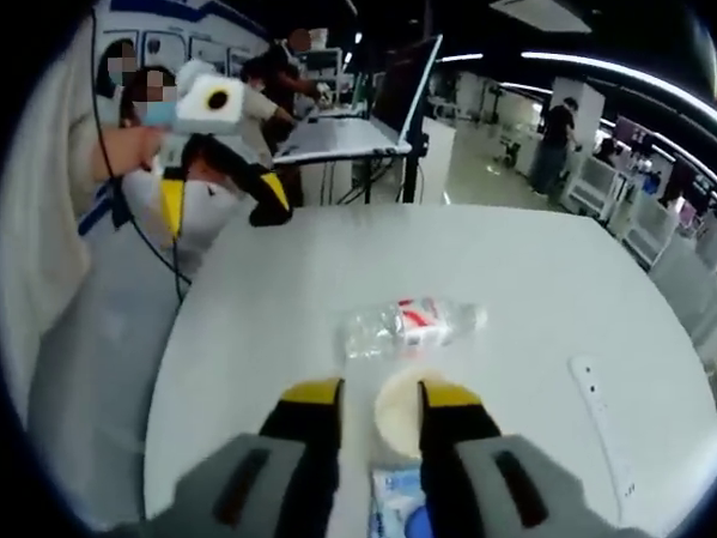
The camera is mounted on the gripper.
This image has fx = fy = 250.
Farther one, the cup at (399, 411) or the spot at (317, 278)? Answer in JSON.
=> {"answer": "spot at (317, 278)"}
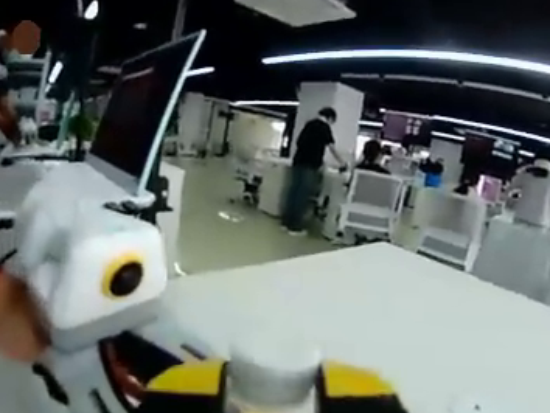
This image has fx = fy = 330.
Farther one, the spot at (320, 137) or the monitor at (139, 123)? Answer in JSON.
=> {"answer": "spot at (320, 137)"}
